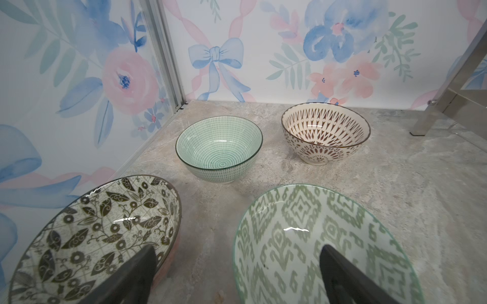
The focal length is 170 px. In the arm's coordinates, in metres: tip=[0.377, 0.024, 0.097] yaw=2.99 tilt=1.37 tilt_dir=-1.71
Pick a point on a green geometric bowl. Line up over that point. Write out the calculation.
Green geometric bowl: at (219, 145)
Going straight down, the gripper lands at: (241, 275)
Offset right in the picture ≈ -0.032 m
Offset up in the picture ≈ 0.175 m
Picture right, in the arm's axes = (cos(yaw), sin(yaw)) = (cos(2.99), sin(2.99)) = (-0.989, 0.151)
Picture up, in the arm's axes = (-sin(yaw), cos(yaw)) = (-0.151, -0.989)
Move = offset right × picture right + offset up × picture up = -0.032 × (-0.989, 0.151) + 0.175 × (-0.151, -0.989) = (0.005, -0.178) m
New position = tip + move = (0.377, 0.024) + (0.005, -0.178) = (0.382, -0.154) m
Length of the move = √(0.005² + (-0.178)²) = 0.178 m
Lined up already (within 0.02 m)? 0.178 ≥ 0.02, so no
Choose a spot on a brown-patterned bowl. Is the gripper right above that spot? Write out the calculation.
Brown-patterned bowl: at (327, 131)
Going straight down, the gripper lands at: (241, 275)
Offset right in the picture ≈ 0.145 m
Offset up in the picture ≈ 0.200 m
Picture right, in the arm's axes = (cos(yaw), sin(yaw)) = (cos(2.99), sin(2.99)) = (-0.989, 0.151)
Picture up, in the arm's axes = (-sin(yaw), cos(yaw)) = (-0.151, -0.989)
Move = offset right × picture right + offset up × picture up = 0.145 × (-0.989, 0.151) + 0.200 × (-0.151, -0.989) = (-0.174, -0.176) m
New position = tip + move = (0.377, 0.024) + (-0.174, -0.176) = (0.203, -0.152) m
Length of the move = √((-0.174)² + (-0.176)²) = 0.247 m
Lined up (within 0.02 m)? 0.247 ≥ 0.02, so no
